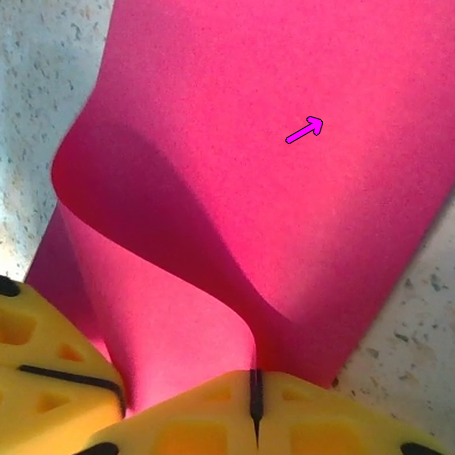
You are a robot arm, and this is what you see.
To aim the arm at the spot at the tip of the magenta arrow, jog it 0in to the right and 2in up.
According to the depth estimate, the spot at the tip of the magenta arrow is 3in from the camera.
